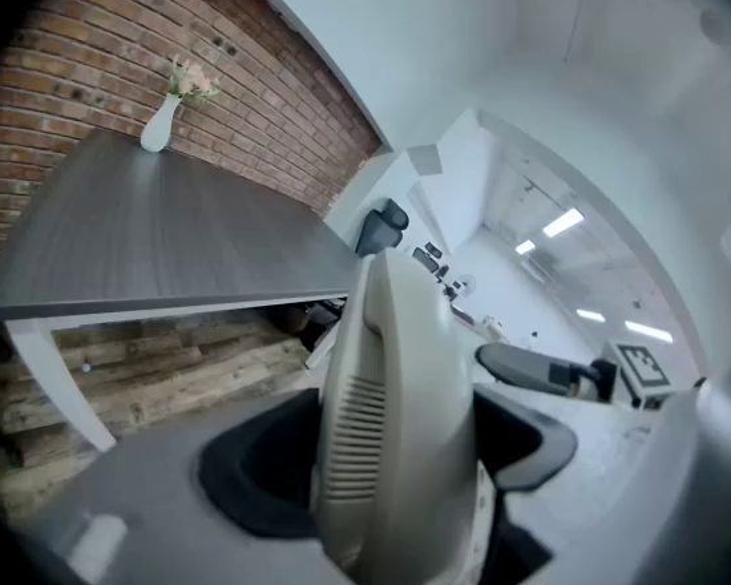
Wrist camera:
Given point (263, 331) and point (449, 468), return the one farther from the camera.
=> point (263, 331)
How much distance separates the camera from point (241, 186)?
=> ~2.6 feet
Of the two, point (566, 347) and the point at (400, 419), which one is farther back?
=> point (566, 347)
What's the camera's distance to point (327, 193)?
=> ~4.6 feet
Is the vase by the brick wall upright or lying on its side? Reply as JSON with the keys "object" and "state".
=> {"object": "vase", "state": "upright"}
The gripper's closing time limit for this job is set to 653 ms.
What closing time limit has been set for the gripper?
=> 653 ms
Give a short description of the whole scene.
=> This is a wide, tilted view of an indoor room with a brick wall on the left and white walls and ceiling lights on the right. A dark grey table with white legs stands on a wood-look floor, with a white vase of flowers on it. A pale plastic object with ridged slots fills the middle of the foreground, and dark chairs can be seen further back.
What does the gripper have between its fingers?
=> It is holding a pale, off-white plastic object with a row of ridged slots on its side.
